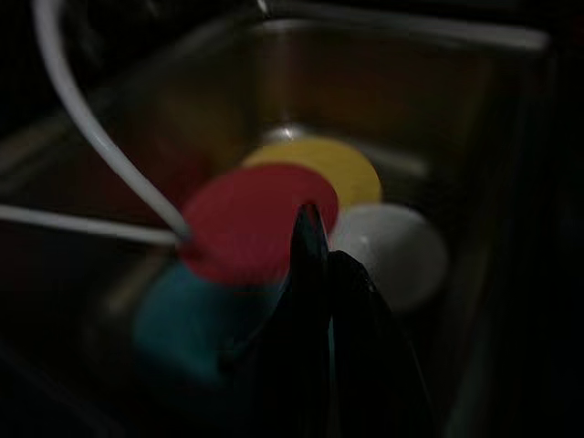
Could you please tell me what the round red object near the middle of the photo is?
It is a red plate.

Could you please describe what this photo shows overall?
The photo is a dim, blurry view into a metal sink holding round dishes in red, yellow, white and teal. Dark gripper fingers reach in from the bottom, and a pale, thin curved object comes in from the left.

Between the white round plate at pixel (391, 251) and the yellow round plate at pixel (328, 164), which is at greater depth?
the yellow round plate

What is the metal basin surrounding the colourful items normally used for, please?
It is normally used for washing dishes and other kitchen items.

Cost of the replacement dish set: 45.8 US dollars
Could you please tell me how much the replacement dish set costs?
45.8 US dollars

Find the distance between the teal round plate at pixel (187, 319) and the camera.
approximately 41.0cm

